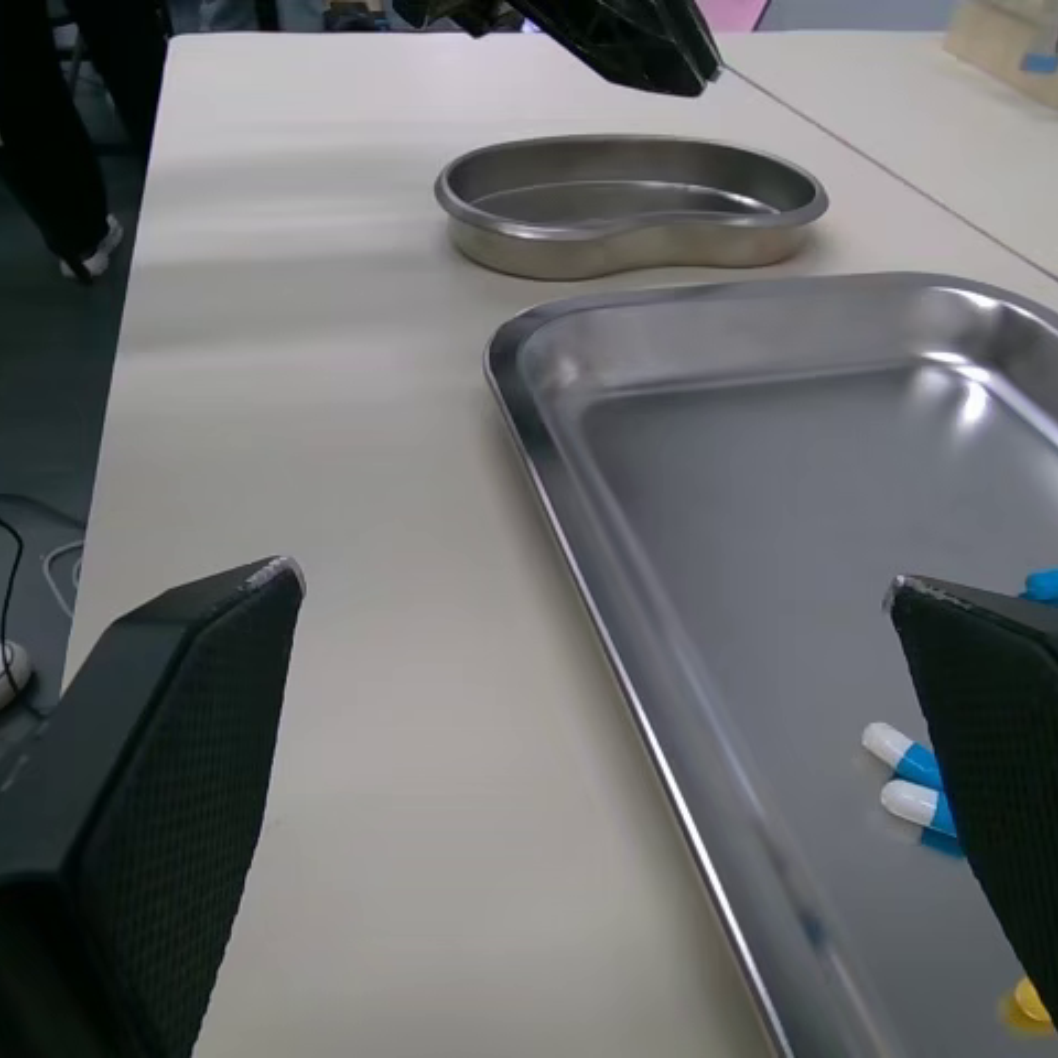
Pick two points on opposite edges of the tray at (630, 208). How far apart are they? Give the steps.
True size: about 16.8 cm
Edges: (444, 208), (825, 208)
Size in the image = 825 - 444 = 381 px
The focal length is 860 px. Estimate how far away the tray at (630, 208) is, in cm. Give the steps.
Depth = focal length * true size / size in the image = 860 * 16.8 / 381 = 37.9 cm
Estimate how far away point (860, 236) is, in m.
0.423
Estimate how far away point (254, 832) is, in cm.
8.4
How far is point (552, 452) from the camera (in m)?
0.229
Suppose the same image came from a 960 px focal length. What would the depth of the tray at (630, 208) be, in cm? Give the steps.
Depth = focal length * true size / size in the image = 960 * 16.8 / 381 = 42.3 cm
